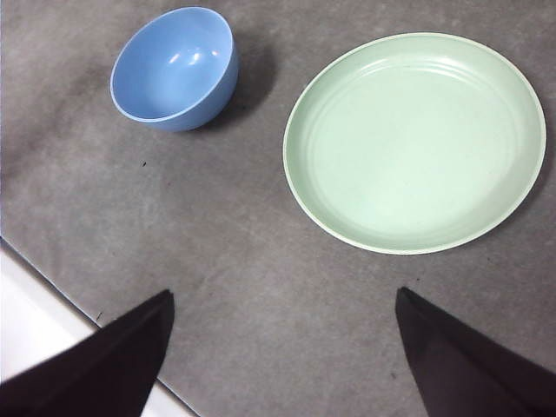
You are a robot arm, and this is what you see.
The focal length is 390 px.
As pictured, is the blue bowl at (175,73) to the right or the left of the gripper fingers?
A: left B: right
A: left
Going by the photo, to move the green plate at (415,136) to where the blue bowl at (175,73) is, would you go right or left?
A: right B: left
B: left
Using the green plate at (415,136) as the origin, is the blue bowl at (175,73) up or down along the image's vertical axis?
A: down B: up
B: up
Does a forward move of 10cm leave the gripper's fingertips short of the green plate at (415,136)?
A: Yes B: No
A: Yes
